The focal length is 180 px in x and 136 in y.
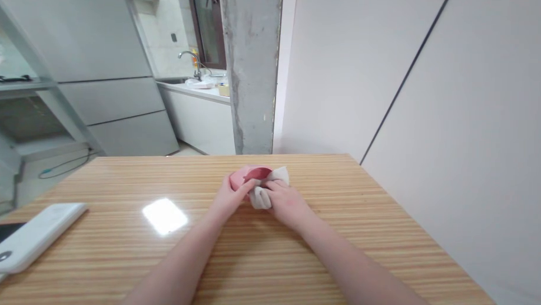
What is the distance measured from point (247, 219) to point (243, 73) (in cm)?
66.5

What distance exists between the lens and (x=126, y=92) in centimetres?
116.0

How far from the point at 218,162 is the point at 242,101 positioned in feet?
1.30

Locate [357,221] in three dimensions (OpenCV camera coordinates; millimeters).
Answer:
(183, 190, 408)

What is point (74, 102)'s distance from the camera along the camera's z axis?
1.04 metres

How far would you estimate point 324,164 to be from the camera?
22.57 inches

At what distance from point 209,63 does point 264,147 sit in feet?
5.58

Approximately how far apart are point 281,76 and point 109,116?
4.193ft

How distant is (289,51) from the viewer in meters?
0.57

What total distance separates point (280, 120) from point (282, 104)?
0.302 ft

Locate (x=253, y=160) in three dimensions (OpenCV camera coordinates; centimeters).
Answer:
(-5.7, 3.4, 60.8)

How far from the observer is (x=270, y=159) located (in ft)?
2.02

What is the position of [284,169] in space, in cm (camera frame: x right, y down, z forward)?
(3.0, 5.1, 42.0)

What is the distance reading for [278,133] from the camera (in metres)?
0.83

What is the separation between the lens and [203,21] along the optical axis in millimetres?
1540

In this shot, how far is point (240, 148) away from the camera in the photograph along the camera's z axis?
102.7 cm

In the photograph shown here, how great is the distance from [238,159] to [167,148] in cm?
130.8

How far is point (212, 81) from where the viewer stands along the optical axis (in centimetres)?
122.2
